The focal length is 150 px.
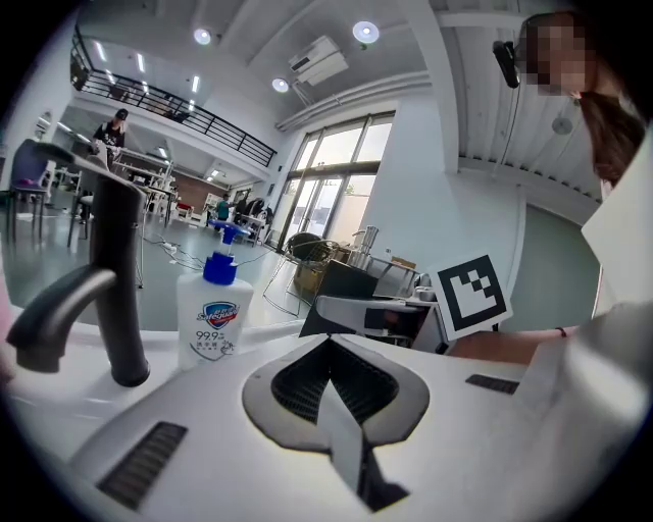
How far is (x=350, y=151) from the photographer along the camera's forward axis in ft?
11.222

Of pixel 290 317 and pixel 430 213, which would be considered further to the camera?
pixel 430 213

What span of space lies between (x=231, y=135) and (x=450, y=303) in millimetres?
6612

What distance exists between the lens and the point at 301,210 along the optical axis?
4156 mm

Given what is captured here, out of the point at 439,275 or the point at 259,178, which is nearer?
the point at 439,275

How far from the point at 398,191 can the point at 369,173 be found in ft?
3.361

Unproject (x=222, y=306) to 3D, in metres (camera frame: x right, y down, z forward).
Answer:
(-0.096, 0.043, 0.123)

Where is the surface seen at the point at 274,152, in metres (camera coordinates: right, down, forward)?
(-2.074, -4.219, 5.219)

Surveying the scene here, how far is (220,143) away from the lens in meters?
3.620

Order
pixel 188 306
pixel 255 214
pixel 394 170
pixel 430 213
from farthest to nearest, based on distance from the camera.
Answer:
pixel 255 214
pixel 394 170
pixel 430 213
pixel 188 306

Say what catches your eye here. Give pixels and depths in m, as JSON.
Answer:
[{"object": "white blue-capped soap bottle", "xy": [212, 317], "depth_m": 0.118}]

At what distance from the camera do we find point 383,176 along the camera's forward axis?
2462 mm

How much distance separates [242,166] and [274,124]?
223.0 cm

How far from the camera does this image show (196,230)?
3198 millimetres

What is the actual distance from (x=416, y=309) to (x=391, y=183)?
9.153 feet

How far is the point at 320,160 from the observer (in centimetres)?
405.8

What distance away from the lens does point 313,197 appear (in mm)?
3863

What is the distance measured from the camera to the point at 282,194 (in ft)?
16.050
